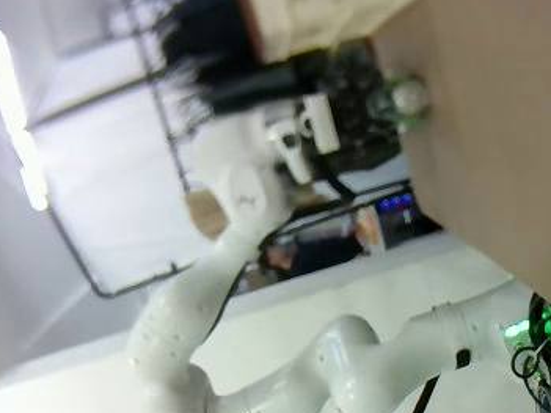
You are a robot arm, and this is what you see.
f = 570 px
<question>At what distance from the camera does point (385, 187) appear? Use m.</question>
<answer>Depth: 1.743 m.</answer>
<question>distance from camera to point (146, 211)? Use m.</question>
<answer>The depth is 2.126 m.</answer>
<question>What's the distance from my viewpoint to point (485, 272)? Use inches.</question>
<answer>62.2 in or so.</answer>
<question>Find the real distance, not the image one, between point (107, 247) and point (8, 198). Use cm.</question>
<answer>I get 50.4 cm.</answer>
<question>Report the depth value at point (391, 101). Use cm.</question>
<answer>80.6 cm from the camera.</answer>
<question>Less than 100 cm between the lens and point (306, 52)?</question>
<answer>No.</answer>
